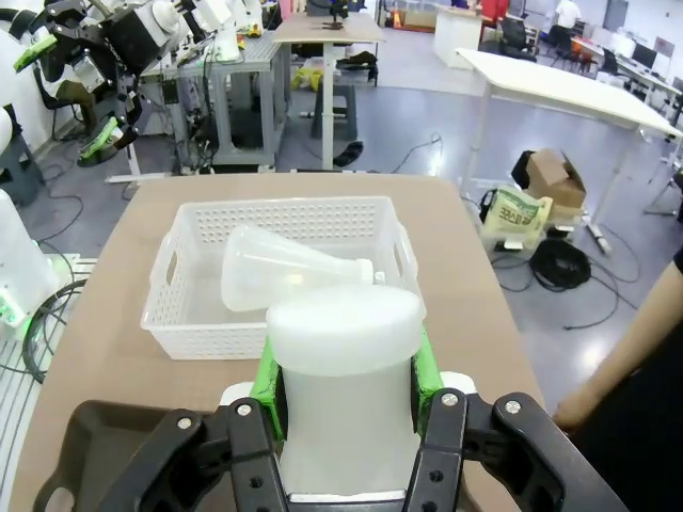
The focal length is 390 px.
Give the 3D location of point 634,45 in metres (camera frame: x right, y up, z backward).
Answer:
(4.560, 3.457, -4.048)

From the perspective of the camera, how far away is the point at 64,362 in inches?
14.97

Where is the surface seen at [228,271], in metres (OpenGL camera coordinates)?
(-0.122, -0.006, -0.402)

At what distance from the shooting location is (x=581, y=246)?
192.8cm

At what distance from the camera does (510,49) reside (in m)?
4.241

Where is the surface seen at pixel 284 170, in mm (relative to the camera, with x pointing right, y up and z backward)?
(-372, 611, -2390)

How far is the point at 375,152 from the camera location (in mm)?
2613

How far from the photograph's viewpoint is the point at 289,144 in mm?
2632

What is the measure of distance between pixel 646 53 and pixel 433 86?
3764 mm

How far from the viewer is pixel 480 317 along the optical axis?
46.7 cm

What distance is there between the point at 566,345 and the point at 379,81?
11.064 ft

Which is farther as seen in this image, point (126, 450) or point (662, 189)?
point (662, 189)

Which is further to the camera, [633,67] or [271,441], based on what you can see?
[633,67]

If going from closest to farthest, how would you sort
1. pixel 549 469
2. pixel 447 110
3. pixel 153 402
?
pixel 549 469, pixel 153 402, pixel 447 110

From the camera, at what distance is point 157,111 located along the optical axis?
2.582m

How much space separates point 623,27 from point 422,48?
388.9 cm

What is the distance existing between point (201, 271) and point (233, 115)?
2.189 m

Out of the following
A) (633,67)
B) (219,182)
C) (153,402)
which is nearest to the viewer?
(153,402)

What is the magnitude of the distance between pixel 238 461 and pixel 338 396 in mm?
38

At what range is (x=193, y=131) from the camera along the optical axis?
212.9 cm

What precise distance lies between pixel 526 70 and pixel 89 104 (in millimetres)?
2506

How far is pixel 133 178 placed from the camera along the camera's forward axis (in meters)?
2.124

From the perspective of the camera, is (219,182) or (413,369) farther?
(219,182)
